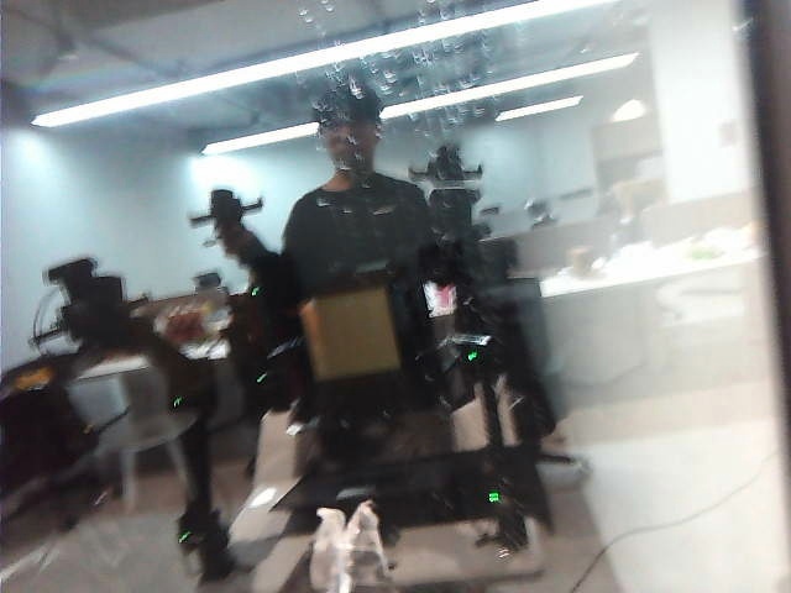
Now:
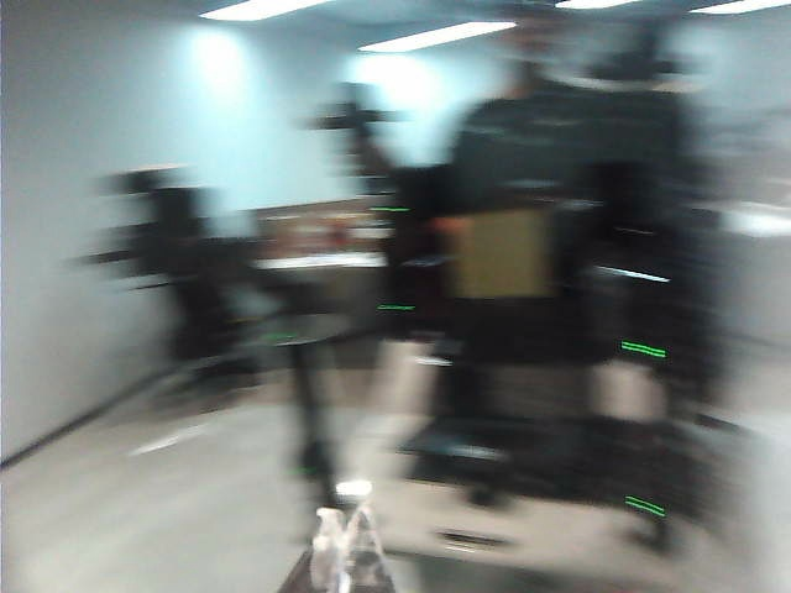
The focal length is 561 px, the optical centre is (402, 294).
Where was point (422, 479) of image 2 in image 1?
[304, 530]
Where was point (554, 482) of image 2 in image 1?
[421, 509]
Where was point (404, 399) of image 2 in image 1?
[282, 469]
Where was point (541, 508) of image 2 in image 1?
[413, 533]
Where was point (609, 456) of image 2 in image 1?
[463, 478]
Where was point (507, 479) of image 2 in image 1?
[381, 515]
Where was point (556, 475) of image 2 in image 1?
[422, 502]
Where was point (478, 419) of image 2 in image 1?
[351, 470]
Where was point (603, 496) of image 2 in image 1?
[462, 512]
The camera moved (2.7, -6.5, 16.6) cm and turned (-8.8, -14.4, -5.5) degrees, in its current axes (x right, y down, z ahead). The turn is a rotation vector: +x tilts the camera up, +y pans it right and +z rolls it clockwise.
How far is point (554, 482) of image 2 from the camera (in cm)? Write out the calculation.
In image 1: (421, 509)
Lens distortion: small
Corrected for the turn = (421, 509) rotated by (8.8, 14.4, 5.5) degrees = (545, 428)
Disparity in y = 428 - 482 = -54 px
Pixels from centre = 428 - 294 = 134 px
Depth = (focal length · move down - pixels from centre · move ahead) / disparity = (561 · (-6.5) - 134 · 16.6) / (-54) = (-3646.5 - 2224.4) / (-54) = -5870.9 / (-54) = 108.7 cm
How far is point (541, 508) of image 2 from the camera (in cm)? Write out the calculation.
In image 1: (413, 533)
Lens distortion: small
Corrected for the turn = (413, 533) rotated by (8.8, 14.4, 5.5) degrees = (535, 449)
Disparity in y = 449 - 508 = -59 px
Pixels from centre = 449 - 294 = 155 px
Depth = (focal length · move down - pixels from centre · move ahead) / disparity = (561 · (-6.5) - 155 · 16.6) / (-59) = (-3646.5 - 2573) / (-59) = -6219.5 / (-59) = 105.4 cm
